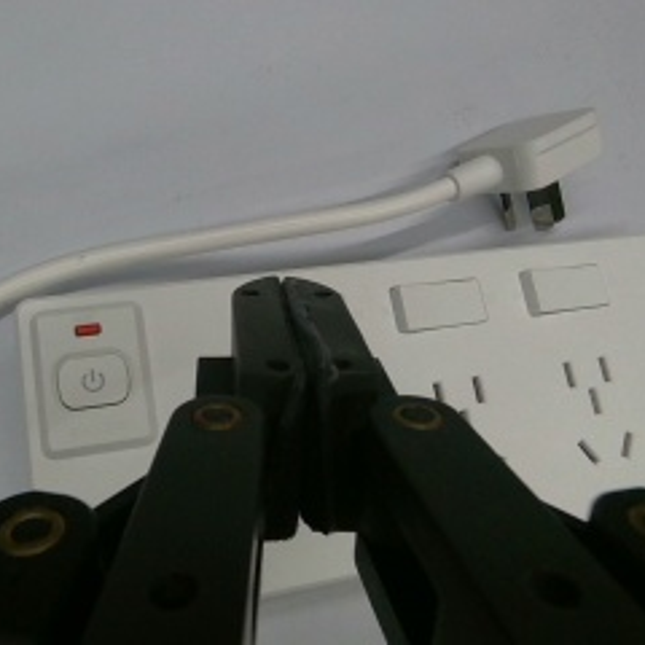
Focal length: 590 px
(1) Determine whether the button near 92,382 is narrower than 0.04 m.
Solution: Yes
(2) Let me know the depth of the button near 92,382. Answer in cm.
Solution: 15 cm from the camera.
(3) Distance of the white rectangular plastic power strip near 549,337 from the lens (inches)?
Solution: Roughly 7 in.
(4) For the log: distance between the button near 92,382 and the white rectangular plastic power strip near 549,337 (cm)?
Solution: Just about 14 cm.
